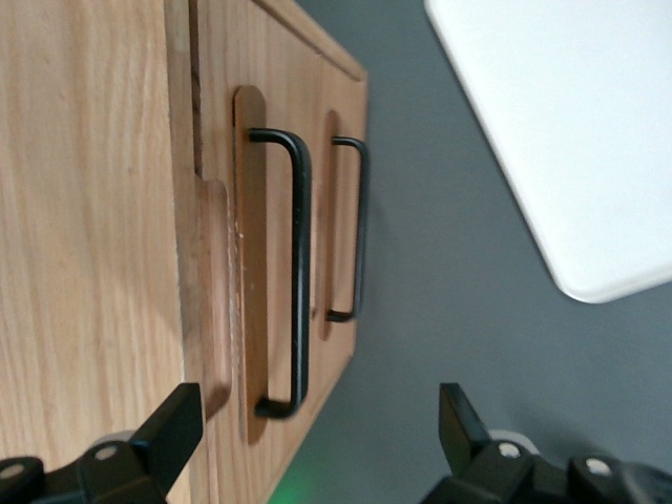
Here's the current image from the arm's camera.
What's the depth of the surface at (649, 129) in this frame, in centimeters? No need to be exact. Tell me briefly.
I'd estimate 39 cm.

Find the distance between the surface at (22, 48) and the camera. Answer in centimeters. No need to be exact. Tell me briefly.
I'd say 17 cm.

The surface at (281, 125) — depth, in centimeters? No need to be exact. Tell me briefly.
Estimated at 25 cm.

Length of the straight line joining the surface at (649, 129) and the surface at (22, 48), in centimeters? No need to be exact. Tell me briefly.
approx 49 cm

